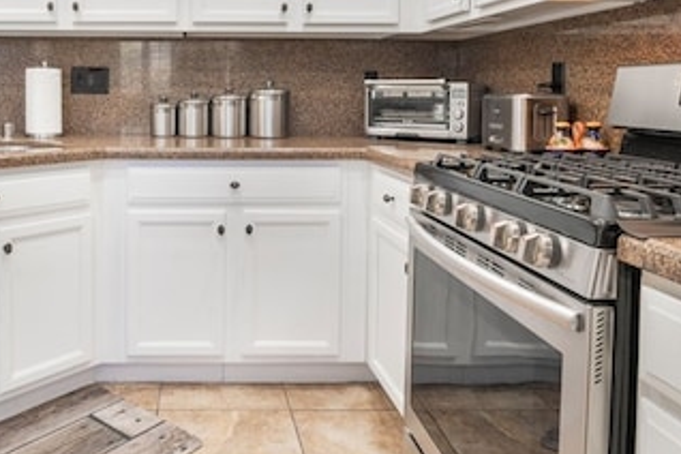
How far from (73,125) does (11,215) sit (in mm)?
939

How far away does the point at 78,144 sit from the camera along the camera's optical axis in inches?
86.6

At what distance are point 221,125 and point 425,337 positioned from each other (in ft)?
4.65

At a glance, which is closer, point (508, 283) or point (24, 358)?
point (508, 283)

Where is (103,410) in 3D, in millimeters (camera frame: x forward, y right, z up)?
(2139, -855, -652)

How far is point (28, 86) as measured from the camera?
7.75 feet

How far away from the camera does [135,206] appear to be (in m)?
2.18

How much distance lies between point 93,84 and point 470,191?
6.55 feet

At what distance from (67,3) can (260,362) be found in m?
1.66

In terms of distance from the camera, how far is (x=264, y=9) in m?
2.43

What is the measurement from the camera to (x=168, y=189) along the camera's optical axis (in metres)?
2.18

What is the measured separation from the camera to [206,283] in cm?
227

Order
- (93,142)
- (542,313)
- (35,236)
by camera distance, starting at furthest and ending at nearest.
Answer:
1. (93,142)
2. (35,236)
3. (542,313)

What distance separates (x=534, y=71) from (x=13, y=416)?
7.37ft

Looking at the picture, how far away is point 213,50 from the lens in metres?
2.72

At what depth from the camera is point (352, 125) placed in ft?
9.57

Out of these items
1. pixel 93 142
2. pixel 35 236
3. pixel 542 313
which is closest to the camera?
pixel 542 313

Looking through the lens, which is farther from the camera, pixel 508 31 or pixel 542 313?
pixel 508 31

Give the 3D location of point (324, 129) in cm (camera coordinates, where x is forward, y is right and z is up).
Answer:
(288, -9, 47)

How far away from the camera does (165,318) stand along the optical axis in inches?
89.2

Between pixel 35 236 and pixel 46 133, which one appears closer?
pixel 35 236

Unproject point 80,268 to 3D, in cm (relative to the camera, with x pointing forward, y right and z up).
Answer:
(211, -96, -16)

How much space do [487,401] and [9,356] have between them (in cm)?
150
